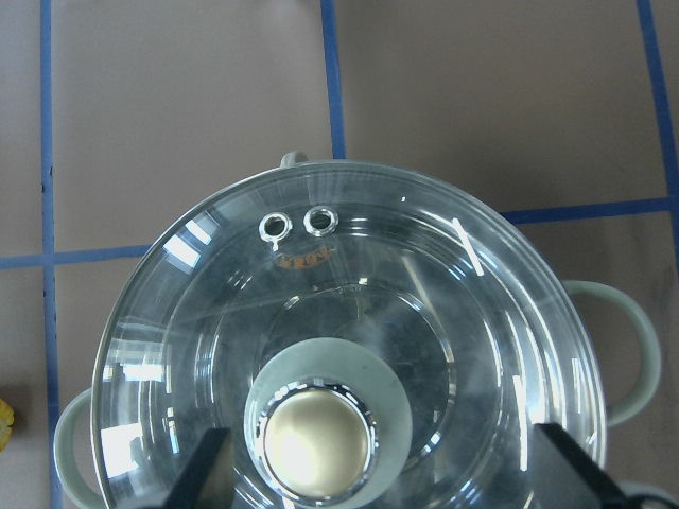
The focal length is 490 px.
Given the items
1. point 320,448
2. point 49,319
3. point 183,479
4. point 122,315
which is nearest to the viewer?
point 183,479

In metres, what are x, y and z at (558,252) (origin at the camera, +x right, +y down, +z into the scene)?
(0.156, 0.001, 0.359)

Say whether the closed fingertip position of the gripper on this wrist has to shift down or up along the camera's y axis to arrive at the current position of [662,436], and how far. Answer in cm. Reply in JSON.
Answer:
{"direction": "down", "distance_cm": 7.0}

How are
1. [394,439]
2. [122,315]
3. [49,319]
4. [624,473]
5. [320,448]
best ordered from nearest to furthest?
[320,448]
[394,439]
[122,315]
[624,473]
[49,319]

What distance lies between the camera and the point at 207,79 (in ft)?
1.31

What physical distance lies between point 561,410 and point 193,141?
1.059ft

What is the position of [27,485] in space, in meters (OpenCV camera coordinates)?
(-0.253, 0.186, 0.386)

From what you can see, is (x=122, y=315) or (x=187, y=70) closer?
(x=122, y=315)

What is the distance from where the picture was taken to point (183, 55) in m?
0.40

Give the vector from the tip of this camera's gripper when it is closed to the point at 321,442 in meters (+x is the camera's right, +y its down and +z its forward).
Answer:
(-0.019, 0.009, 0.017)

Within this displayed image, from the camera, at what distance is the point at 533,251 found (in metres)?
0.23

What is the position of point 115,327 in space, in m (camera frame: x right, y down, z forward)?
(-0.118, 0.039, 0.250)

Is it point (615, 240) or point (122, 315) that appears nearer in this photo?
point (122, 315)

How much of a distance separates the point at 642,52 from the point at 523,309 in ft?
0.84

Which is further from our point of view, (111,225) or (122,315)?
(111,225)

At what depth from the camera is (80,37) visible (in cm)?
41.4

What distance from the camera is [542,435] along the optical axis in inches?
5.40

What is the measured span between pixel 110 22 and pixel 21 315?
0.26 m

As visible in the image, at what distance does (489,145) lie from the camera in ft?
1.22

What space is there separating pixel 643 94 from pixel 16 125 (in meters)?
0.50

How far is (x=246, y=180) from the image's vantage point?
9.69 inches

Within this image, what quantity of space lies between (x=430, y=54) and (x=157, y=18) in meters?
0.23

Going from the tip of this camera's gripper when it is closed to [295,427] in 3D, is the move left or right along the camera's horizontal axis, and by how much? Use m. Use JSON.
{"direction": "left", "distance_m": 0.029}

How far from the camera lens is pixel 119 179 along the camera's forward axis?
15.71 inches

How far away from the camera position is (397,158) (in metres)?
0.38

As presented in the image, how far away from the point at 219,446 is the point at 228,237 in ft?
0.47

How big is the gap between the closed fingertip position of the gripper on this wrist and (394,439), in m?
0.04
